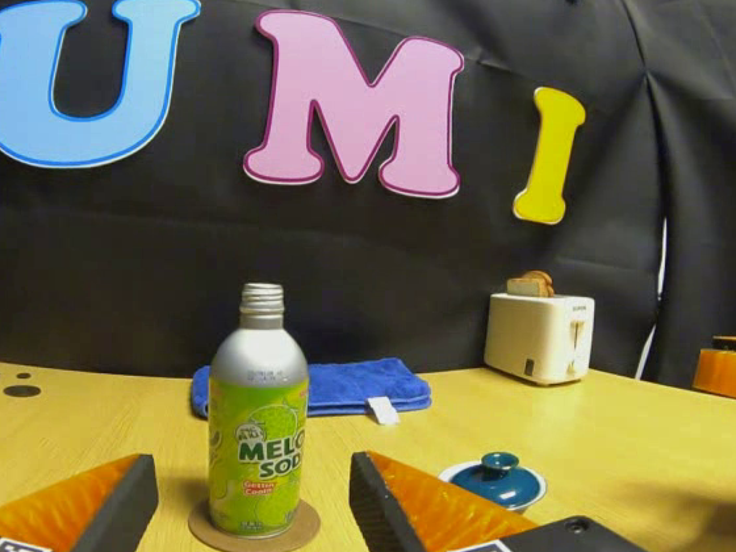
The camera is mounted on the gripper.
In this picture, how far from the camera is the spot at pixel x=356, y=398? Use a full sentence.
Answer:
In camera coordinates, the spot at pixel x=356, y=398 has a depth of 54 centimeters.
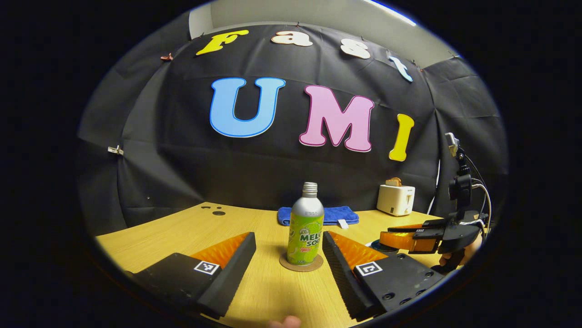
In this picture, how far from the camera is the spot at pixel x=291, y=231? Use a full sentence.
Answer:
In camera coordinates, the spot at pixel x=291, y=231 has a depth of 23 centimeters.
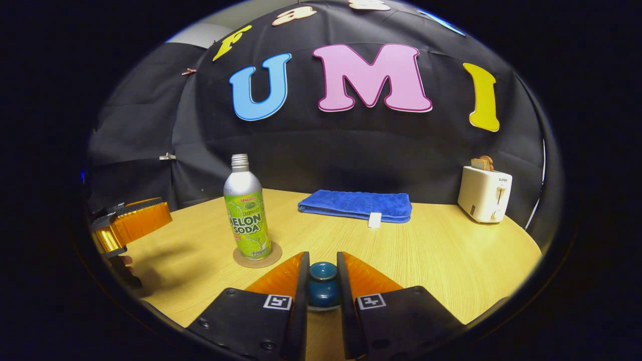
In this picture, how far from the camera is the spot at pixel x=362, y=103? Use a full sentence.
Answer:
In camera coordinates, the spot at pixel x=362, y=103 has a depth of 47 centimeters.
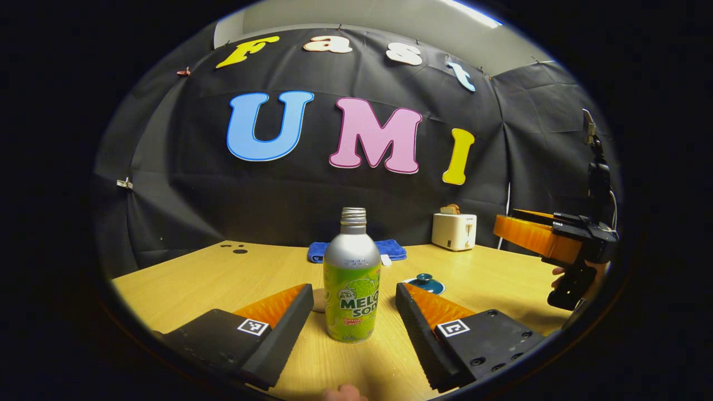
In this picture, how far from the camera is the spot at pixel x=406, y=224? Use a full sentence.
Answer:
In camera coordinates, the spot at pixel x=406, y=224 has a depth of 72 centimeters.
